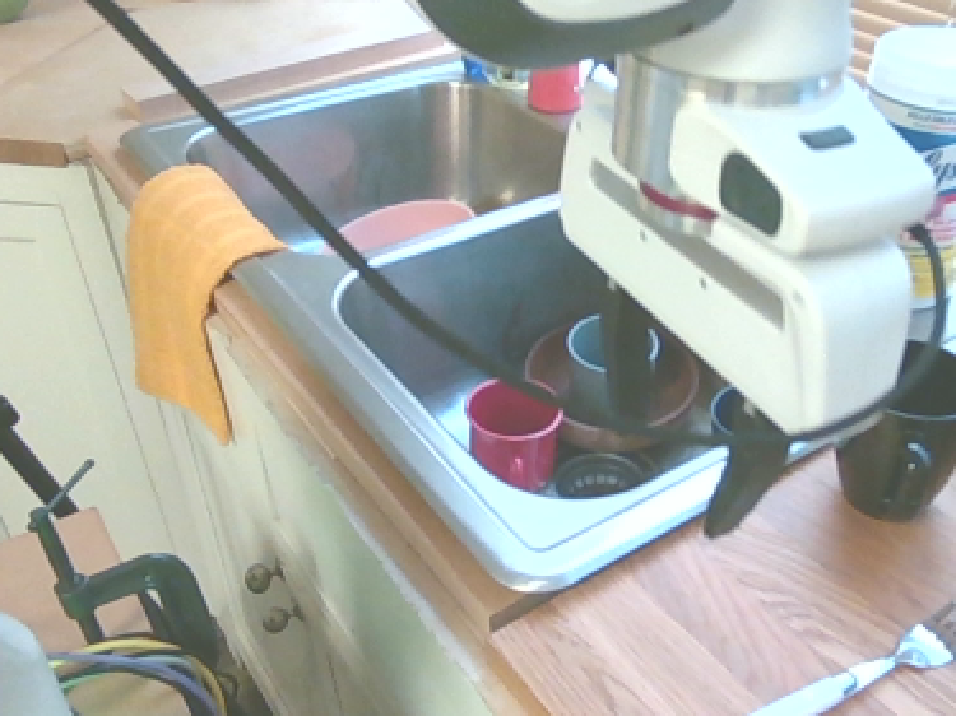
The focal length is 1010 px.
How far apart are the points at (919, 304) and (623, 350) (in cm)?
17.0
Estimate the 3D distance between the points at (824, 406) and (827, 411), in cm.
0.2
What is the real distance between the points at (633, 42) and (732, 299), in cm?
12.3
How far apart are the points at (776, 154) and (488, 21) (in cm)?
11.0
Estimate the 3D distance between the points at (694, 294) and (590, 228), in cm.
8.6
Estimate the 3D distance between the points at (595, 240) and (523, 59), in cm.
18.2
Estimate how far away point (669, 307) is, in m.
0.437
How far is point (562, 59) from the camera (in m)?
0.307
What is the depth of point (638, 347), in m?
0.497
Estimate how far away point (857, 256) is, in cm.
34.9
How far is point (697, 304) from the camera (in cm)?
41.7
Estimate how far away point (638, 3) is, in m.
0.297
